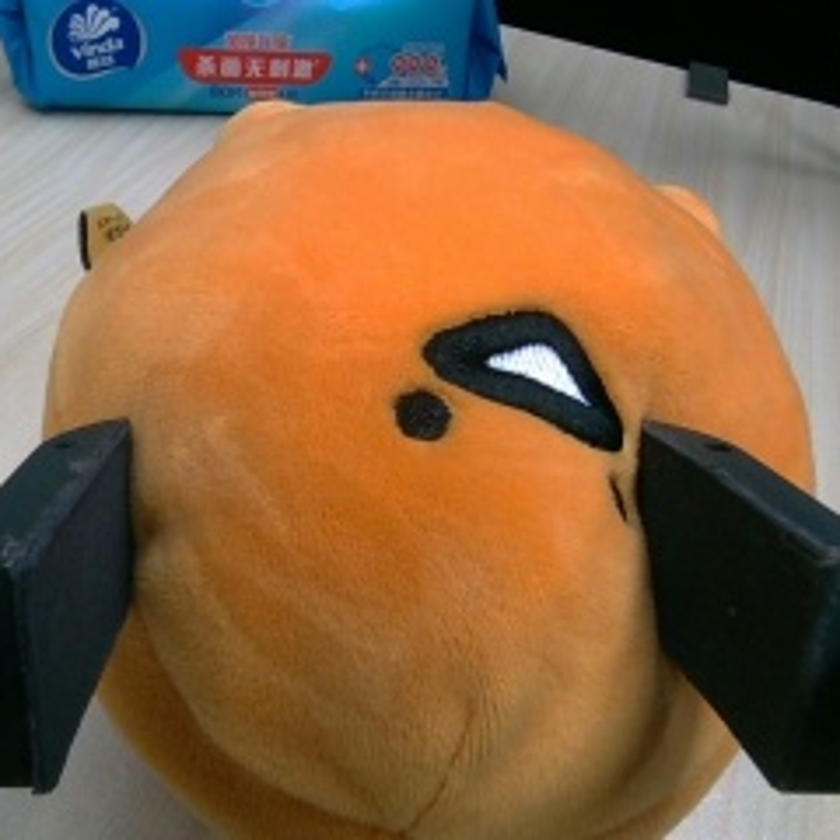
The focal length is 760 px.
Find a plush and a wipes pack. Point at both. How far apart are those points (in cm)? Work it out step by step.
Plush: at (386, 327), depth: about 8.1 cm
Wipes pack: at (103, 54), depth: about 29.4 cm
Gap in the image plane: about 16.0 cm
Depth gap = 29.4 - 8.1 = 21.3 cm
Distance = sqrt(gap in the image plane^2 + depth gap^2) = sqrt(16.0^2 + 21.3^2) = 26.6 cm
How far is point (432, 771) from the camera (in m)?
0.07
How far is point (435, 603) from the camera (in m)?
0.07
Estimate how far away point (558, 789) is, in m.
0.08
